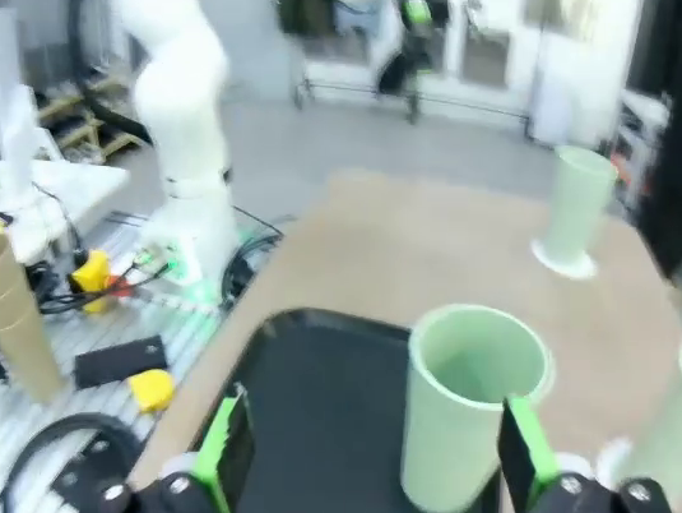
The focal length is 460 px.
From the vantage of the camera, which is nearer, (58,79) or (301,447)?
(301,447)

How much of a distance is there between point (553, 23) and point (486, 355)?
394.9 centimetres

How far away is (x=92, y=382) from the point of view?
588 millimetres

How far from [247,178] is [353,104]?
1.696 meters

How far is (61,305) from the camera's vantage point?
0.699 metres

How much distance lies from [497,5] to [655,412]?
12.743 feet

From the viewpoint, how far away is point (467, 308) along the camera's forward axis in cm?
29.8

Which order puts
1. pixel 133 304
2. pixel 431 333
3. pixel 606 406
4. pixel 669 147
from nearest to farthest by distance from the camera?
1. pixel 431 333
2. pixel 606 406
3. pixel 133 304
4. pixel 669 147

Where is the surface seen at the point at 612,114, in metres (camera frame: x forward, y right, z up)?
(3.538, 2.418, 1.321)

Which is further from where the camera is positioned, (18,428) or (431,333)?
(18,428)

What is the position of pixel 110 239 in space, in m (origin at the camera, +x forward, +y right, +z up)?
(0.895, -0.487, 0.041)

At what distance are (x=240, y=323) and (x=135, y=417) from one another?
0.723 ft

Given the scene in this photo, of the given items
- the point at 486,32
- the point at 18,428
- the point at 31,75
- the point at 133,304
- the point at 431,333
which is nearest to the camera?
the point at 431,333

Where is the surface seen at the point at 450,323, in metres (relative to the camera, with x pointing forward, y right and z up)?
(0.299, 0.073, -0.044)

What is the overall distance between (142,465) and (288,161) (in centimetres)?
283.5

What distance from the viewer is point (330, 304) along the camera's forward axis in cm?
54.2

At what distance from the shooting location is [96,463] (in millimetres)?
475

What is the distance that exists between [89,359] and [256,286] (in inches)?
11.89

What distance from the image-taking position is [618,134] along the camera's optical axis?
281.8 centimetres

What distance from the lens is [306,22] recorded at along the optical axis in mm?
3457

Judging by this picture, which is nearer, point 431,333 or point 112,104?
point 431,333

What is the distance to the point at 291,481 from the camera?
0.351 metres

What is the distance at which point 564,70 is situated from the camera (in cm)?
346.1
